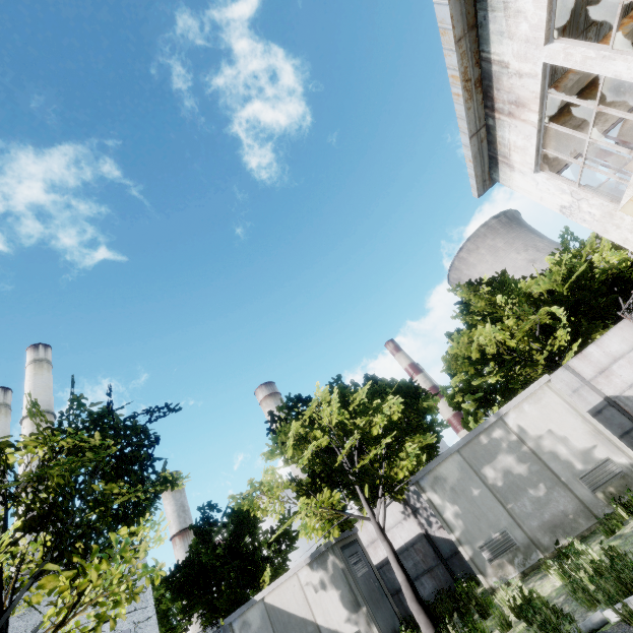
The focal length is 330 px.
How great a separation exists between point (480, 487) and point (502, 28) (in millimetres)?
12352

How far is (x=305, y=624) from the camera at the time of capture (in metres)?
11.0

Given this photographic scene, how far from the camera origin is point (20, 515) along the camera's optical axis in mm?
7432

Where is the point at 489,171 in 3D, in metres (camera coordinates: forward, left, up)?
(12.51, -6.59, 5.54)

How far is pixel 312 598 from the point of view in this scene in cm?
1115

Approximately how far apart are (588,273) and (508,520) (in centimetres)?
1232

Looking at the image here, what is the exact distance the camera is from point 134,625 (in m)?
13.2

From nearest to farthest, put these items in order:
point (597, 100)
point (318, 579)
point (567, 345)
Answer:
point (597, 100)
point (318, 579)
point (567, 345)

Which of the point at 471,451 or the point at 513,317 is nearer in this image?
the point at 471,451

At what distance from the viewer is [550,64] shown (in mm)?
7768

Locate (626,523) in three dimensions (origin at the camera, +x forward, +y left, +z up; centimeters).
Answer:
(761, -719, -481)

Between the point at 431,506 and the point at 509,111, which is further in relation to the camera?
the point at 431,506

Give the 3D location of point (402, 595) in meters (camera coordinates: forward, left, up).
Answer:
(13.05, -3.46, -11.21)

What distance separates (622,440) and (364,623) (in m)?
10.8

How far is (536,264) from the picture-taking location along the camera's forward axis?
73.1m

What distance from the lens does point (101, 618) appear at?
23.5 feet

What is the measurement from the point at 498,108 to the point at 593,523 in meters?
11.9

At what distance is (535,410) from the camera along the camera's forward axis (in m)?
10.0

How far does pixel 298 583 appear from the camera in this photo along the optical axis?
11.5 metres

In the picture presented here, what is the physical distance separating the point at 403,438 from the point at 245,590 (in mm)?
17623

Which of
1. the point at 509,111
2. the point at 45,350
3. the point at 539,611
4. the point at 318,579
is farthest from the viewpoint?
the point at 45,350

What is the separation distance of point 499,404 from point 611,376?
210 inches

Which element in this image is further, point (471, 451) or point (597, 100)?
point (471, 451)
